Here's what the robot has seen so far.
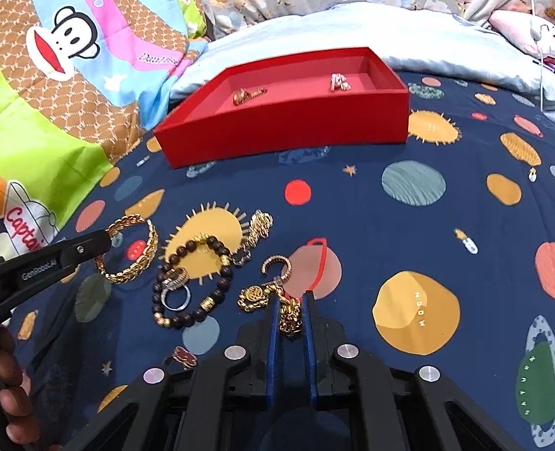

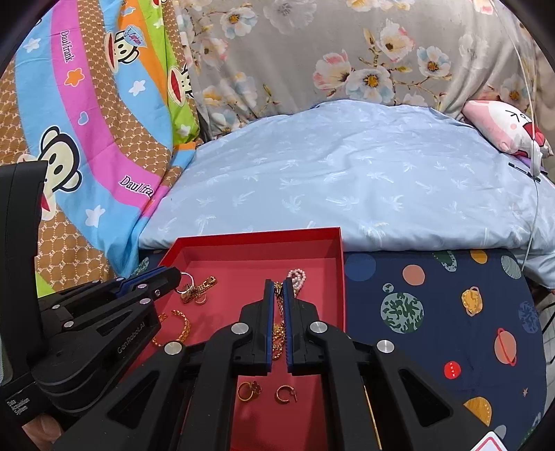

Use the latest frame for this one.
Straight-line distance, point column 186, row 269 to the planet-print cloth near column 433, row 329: 0.35 m.
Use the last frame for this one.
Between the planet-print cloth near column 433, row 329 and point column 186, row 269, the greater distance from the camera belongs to point column 186, row 269.
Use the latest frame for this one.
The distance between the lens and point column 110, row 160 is 0.43 m.
